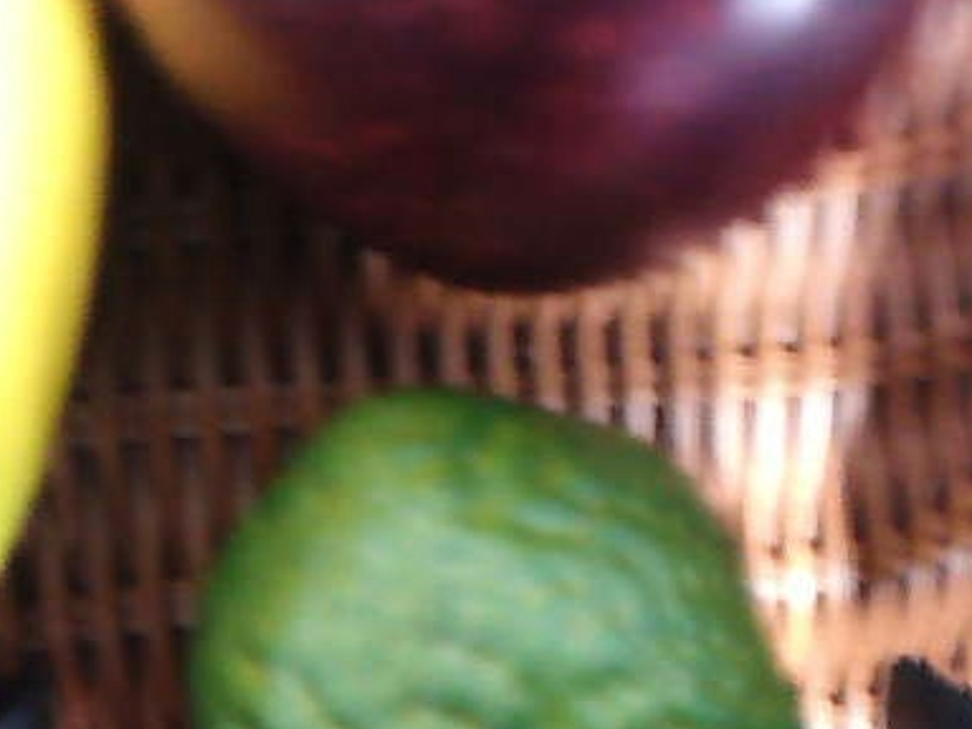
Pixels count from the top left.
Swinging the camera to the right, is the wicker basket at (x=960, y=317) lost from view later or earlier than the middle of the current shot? Later
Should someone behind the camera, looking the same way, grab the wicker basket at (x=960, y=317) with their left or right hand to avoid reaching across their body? Right
